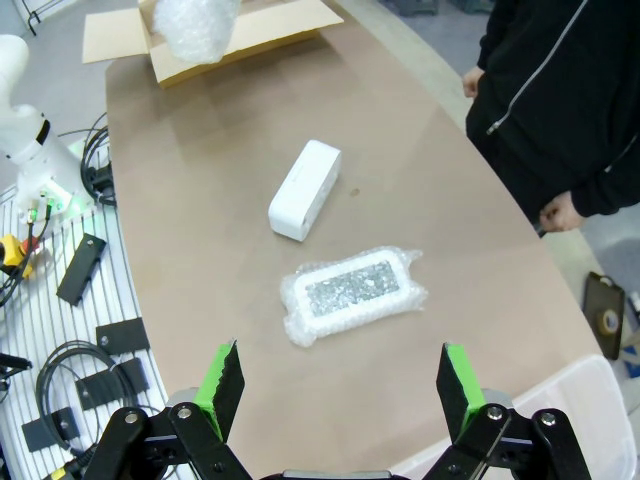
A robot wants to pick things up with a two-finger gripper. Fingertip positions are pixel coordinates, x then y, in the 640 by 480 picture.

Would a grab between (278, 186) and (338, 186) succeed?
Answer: Yes

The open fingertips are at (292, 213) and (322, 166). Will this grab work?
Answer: No

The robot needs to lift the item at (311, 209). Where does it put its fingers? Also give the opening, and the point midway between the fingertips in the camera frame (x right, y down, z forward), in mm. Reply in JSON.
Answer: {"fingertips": [[279, 179], [337, 199]], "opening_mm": 87, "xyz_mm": [-17, -80, 495]}

